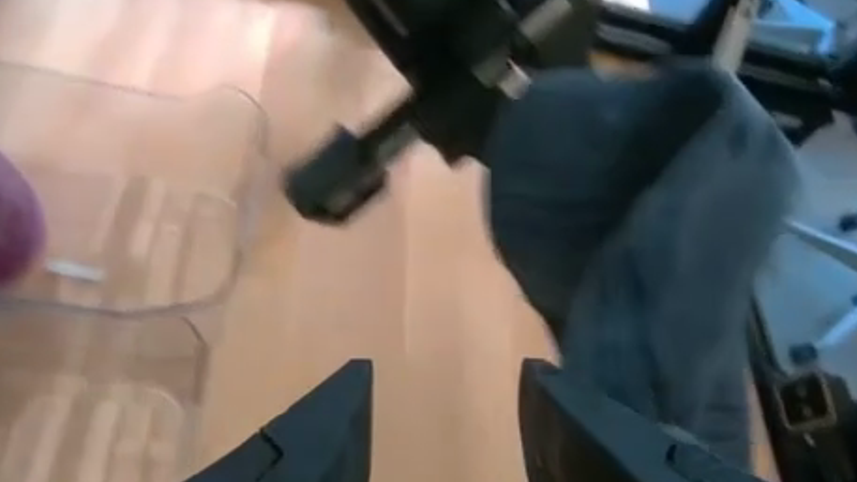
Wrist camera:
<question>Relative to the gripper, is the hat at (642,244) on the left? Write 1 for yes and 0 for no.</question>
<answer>0</answer>
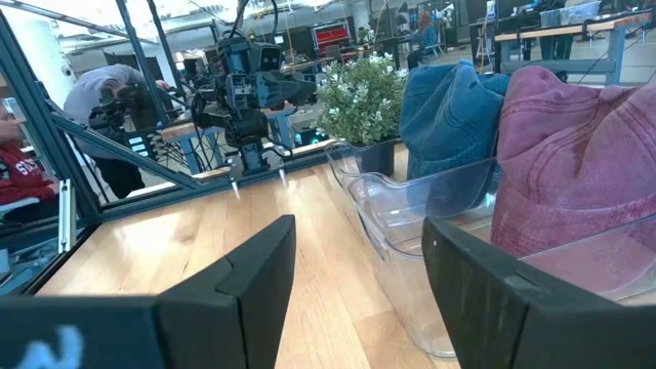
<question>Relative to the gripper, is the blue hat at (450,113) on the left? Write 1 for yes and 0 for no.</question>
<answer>0</answer>
